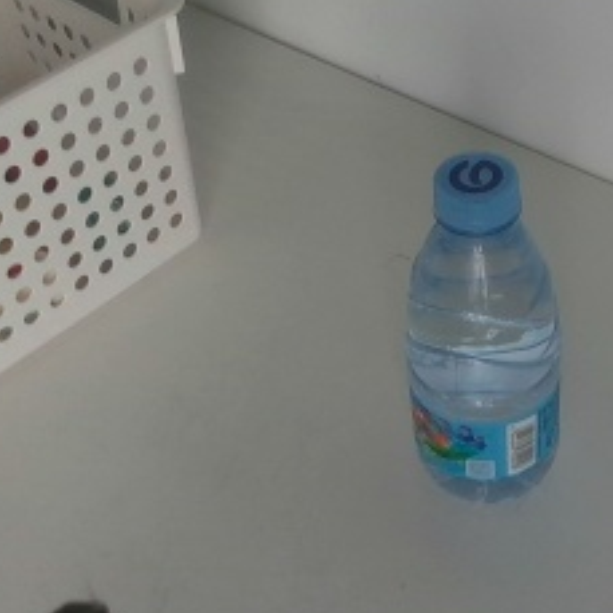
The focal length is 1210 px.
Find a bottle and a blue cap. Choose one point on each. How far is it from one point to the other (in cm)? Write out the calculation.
Bottle: at (480, 295), depth ~ 46.1 cm
Blue cap: at (475, 175), depth ~ 44.7 cm
Offset in the image plane ~ 4.4 cm
Depth offset = 46.1 - 44.7 = 1.4 cm
Distance = sqrt(offset in the image plane**2 + depth offset**2) = sqrt(4.4**2 + 1.4**2) = 4.6 cm
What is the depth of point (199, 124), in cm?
75.7
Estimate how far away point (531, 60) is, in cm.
67.5
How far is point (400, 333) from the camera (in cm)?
62.5
